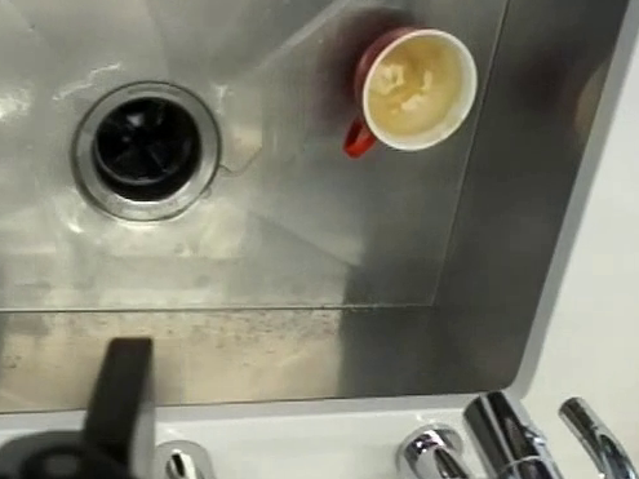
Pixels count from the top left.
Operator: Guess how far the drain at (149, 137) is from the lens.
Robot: 29.3 inches.
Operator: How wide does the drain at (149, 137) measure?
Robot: 4.5 inches.
